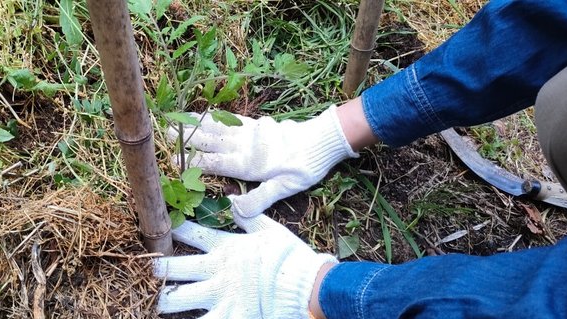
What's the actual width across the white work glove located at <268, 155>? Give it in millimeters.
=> About 102 millimeters
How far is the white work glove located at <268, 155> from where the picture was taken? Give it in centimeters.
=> About 89.5 centimeters
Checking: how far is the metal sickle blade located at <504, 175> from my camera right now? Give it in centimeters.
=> About 97.3 centimeters
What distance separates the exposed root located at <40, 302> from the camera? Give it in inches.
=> About 31.1 inches
